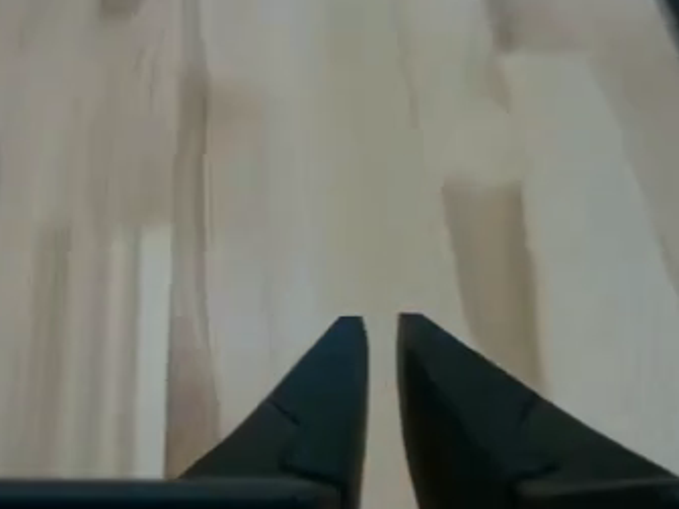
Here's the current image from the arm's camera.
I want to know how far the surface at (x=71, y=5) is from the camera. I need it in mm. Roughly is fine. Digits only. 247
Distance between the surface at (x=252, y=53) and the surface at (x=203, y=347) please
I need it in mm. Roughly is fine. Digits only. 120
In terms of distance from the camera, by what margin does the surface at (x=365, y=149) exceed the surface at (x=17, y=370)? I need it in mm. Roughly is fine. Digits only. 56
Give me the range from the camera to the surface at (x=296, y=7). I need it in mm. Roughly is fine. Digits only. 266
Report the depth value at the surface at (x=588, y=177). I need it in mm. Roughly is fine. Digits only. 249
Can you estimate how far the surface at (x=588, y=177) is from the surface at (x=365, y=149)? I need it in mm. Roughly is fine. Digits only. 86
